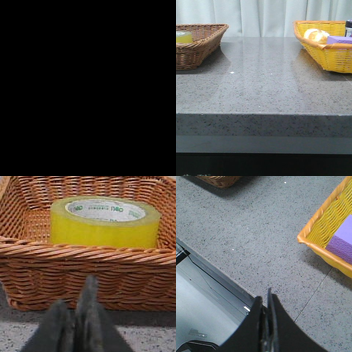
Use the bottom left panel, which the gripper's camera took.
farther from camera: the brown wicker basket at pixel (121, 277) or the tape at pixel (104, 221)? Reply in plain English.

Out of the brown wicker basket at pixel (121, 277) and the tape at pixel (104, 221), the one further from the camera is the tape.

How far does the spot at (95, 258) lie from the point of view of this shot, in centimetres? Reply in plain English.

The distance from the camera to the spot at (95, 258) is 28.9 centimetres.

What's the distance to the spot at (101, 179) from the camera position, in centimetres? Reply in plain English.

From the viewpoint of this photo, the spot at (101, 179) is 59.9 centimetres away.

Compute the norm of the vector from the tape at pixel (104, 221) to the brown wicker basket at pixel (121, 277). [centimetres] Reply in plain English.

The tape at pixel (104, 221) and the brown wicker basket at pixel (121, 277) sit about 7.6 centimetres from each other.

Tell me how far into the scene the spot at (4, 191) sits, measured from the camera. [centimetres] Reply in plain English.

The spot at (4, 191) appears at a camera distance of 46.1 centimetres.

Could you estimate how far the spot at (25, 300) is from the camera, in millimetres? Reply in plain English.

The estimated depth of the spot at (25, 300) from the camera is 330 millimetres.

